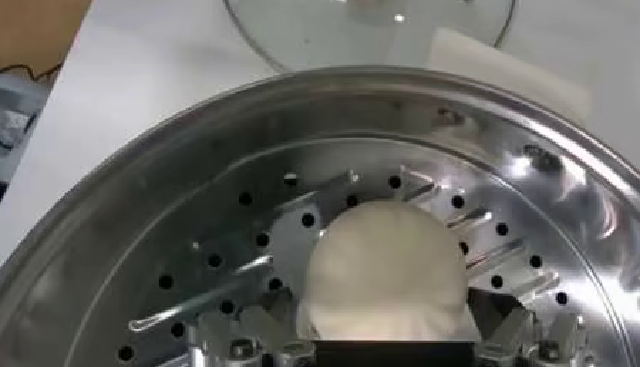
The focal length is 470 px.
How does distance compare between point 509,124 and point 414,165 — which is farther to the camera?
point 414,165

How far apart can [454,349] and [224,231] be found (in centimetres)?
12.5

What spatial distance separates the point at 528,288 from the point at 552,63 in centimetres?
27.6

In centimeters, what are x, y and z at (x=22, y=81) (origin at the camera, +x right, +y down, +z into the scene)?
(-57.7, -19.7, 96.3)

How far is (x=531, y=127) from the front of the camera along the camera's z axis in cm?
18.5

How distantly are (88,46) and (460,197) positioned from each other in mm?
348

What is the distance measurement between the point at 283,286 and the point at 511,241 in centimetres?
11.8

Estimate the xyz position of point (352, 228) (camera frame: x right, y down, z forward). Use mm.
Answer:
(16, 22, 233)

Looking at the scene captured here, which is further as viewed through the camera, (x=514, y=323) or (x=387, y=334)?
(x=387, y=334)

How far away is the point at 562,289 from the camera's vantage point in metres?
0.227

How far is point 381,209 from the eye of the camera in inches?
9.31

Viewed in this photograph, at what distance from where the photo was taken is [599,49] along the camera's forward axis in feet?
1.400

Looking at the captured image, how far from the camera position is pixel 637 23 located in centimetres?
43.4

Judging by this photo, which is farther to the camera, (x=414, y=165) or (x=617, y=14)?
(x=617, y=14)

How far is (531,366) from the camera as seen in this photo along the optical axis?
146mm

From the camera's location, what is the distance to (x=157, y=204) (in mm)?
219

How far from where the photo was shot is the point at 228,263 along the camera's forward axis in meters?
0.233

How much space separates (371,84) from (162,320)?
0.482ft

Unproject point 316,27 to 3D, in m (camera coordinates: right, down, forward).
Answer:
(-0.002, -0.138, 0.423)

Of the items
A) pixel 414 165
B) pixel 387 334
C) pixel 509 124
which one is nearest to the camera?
pixel 509 124

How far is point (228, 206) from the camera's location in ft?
0.781

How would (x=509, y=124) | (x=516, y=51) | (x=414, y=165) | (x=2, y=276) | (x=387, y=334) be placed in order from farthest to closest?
(x=516, y=51) → (x=414, y=165) → (x=387, y=334) → (x=509, y=124) → (x=2, y=276)

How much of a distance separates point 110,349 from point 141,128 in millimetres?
228
